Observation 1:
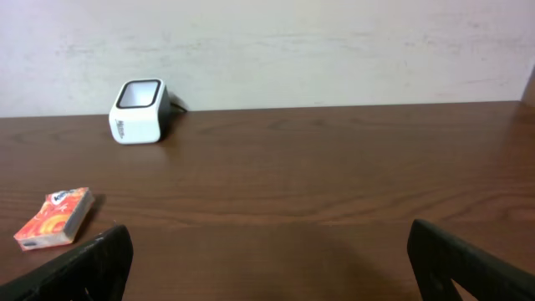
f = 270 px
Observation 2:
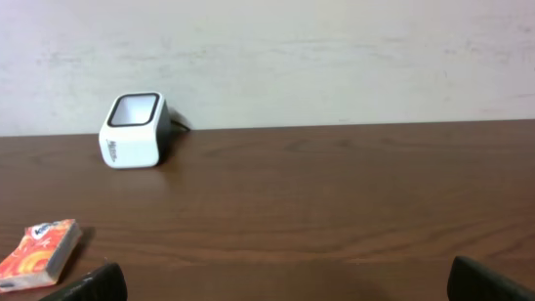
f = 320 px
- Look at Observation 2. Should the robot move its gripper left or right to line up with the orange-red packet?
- Left.
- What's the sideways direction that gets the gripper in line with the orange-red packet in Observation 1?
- Left.
